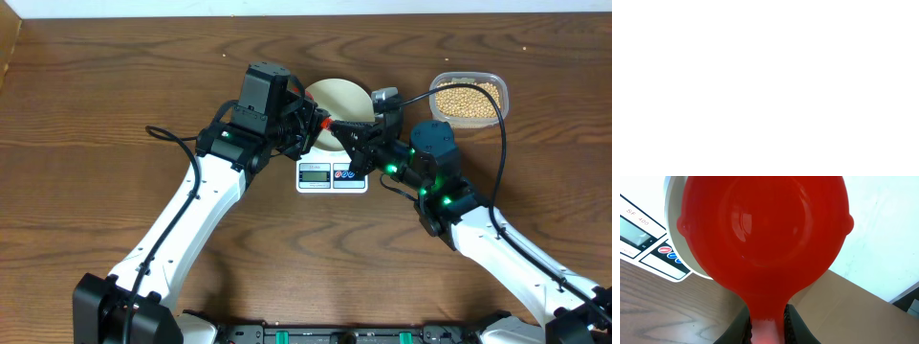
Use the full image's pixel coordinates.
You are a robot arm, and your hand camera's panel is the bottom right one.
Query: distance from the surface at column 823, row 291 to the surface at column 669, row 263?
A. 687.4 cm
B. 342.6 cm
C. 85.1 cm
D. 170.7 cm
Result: C
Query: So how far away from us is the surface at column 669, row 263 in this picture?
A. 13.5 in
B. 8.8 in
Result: B
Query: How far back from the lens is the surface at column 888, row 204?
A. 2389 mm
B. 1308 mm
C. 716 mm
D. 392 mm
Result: D
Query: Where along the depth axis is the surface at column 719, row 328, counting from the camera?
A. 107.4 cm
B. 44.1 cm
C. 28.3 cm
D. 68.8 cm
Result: B
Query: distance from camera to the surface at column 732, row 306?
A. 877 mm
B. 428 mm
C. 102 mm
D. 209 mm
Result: B
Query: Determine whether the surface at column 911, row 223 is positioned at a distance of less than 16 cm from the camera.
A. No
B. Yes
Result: A
